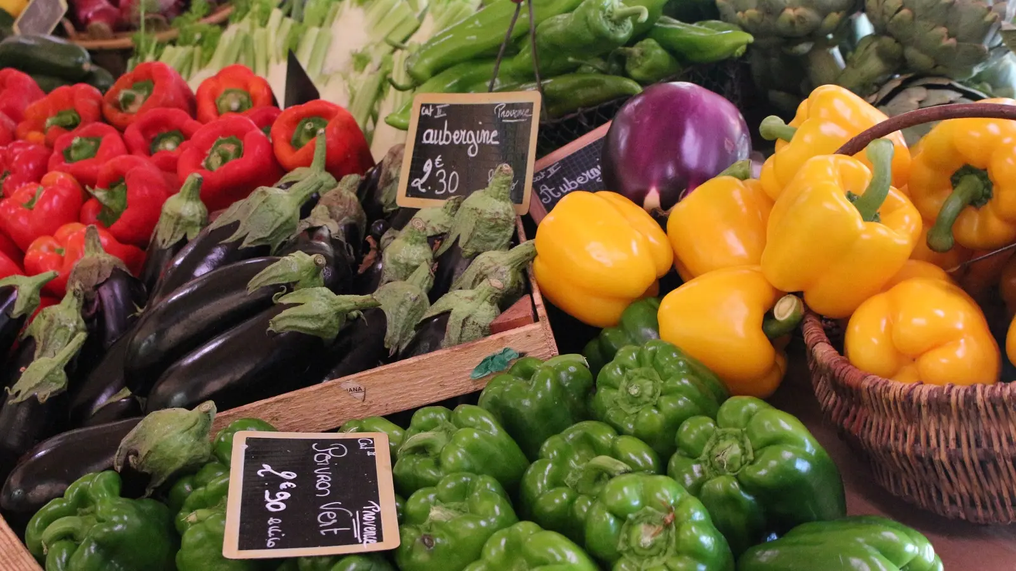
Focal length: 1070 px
I need the width of the green chili pepper seen at (699, 40). (in m) A rough figure will do.
0.03

Judging by the image, how wide do you think the yellow bell pepper seen at (841, 231) is? (in m) A rough figure will do.
0.08

Give an estimate of the distance between the artichoke seen at (921, 99) and the green bell pepper seen at (846, 547). (in m) A rough figure will do.
0.48

How long do you think the green bell pepper seen at (846, 547) is? (in m) A rough figure will do.
0.12

